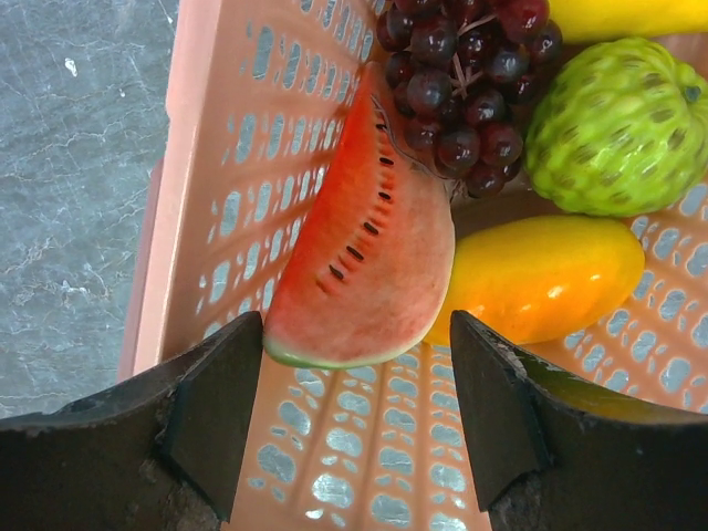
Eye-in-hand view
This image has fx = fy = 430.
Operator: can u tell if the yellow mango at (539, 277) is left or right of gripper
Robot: From what I can see, right.
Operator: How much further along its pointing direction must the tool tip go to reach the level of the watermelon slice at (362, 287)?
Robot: 1.7 cm more.
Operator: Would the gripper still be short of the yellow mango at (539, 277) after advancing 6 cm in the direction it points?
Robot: No
